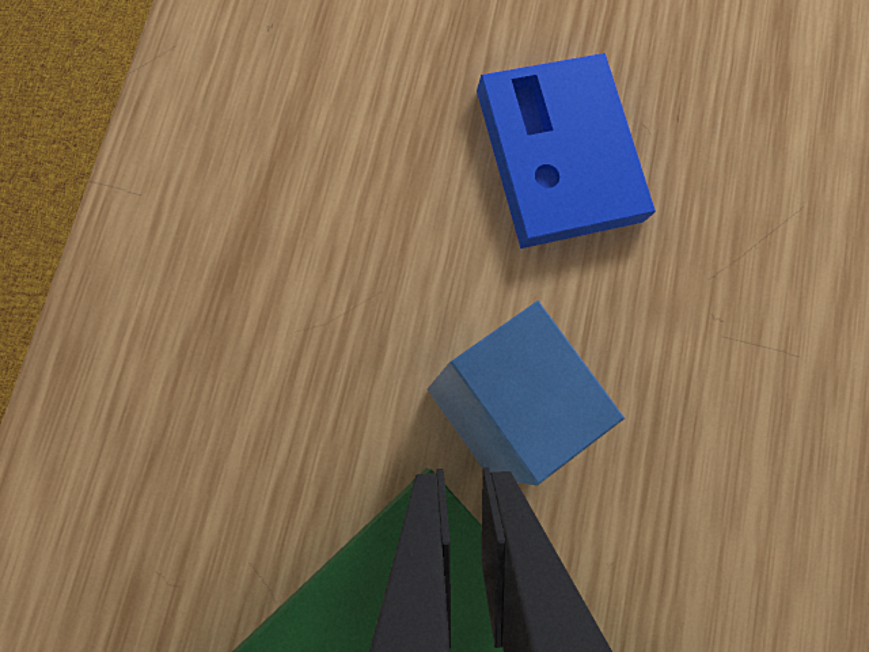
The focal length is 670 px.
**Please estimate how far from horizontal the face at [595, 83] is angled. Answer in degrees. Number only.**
0

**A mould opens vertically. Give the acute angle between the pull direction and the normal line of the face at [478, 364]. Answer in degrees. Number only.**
0

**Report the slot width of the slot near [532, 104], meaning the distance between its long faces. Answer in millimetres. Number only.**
13

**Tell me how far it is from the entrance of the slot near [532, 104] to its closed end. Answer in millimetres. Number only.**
11

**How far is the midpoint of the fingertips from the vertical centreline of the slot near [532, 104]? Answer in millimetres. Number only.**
181

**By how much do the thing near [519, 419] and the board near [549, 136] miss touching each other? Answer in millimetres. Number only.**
48

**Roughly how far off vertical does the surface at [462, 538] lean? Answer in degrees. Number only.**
90

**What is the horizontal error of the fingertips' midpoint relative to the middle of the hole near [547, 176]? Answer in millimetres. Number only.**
150

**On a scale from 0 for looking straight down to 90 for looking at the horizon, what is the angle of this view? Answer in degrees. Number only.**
12

